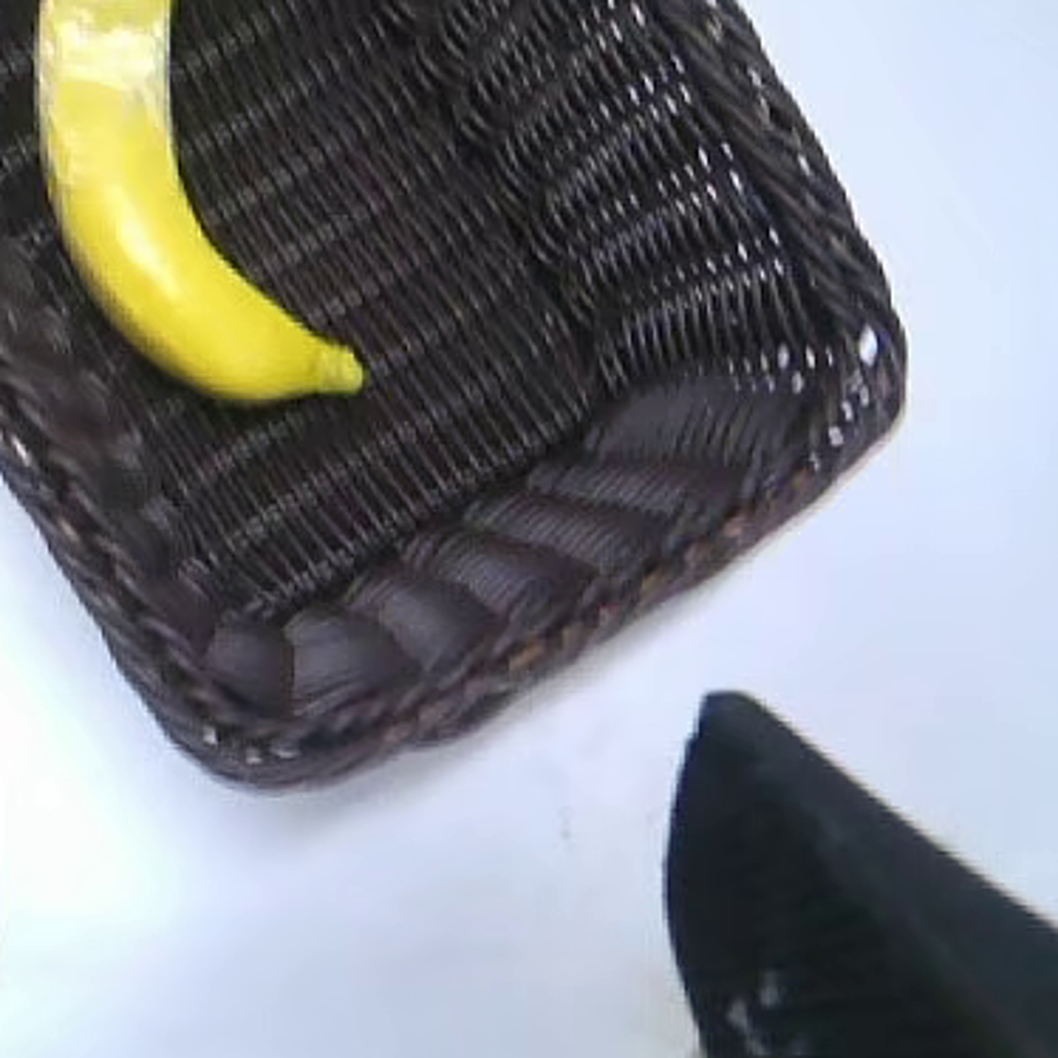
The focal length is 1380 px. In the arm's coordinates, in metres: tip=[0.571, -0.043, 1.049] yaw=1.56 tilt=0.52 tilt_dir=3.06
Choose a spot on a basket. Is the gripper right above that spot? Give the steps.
Basket: at (496, 134)
Where the gripper would land: (296, 732)
Error right in the picture ≈ 0.057 m
Error up in the picture ≈ 0.158 m
Picture right, in the arm's axes = (cos(yaw), sin(yaw)) = (cos(1.56), sin(1.56)) = (0.011, 1.000)
Picture up, in the arm's axes = (-sin(yaw), cos(yaw)) = (-1.000, 0.011)
Move = error right × picture right + error up × picture up = 0.057 × (0.011, 1.000) + 0.158 × (-1.000, 0.011) = (-0.157, 0.059) m
Goal = tip + move = (0.571, -0.043) + (-0.157, 0.059) = (0.414, 0.016) m
Length of the move = √((-0.157)² + 0.059²) = 0.168 m
Lined up (within 0.02 m)? 0.168 ≥ 0.02, so no
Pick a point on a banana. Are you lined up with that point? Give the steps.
Banana: at (137, 241)
Where the gripper would land: (296, 732)
Error right in the picture ≈ -0.037 m
Error up in the picture ≈ 0.118 m
Picture right, in the arm's axes = (cos(yaw), sin(yaw)) = (cos(1.56), sin(1.56)) = (0.011, 1.000)
Picture up, in the arm's axes = (-sin(yaw), cos(yaw)) = (-1.000, 0.011)
Move = error right × picture right + error up × picture up = -0.037 × (0.011, 1.000) + 0.118 × (-1.000, 0.011) = (-0.118, -0.036) m
Goal = tip + move = (0.571, -0.043) + (-0.118, -0.036) = (0.453, -0.079) m
Length of the move = √((-0.118)² + (-0.036)²) = 0.123 m
Lined up (within 0.02 m)? 0.123 ≥ 0.02, so no
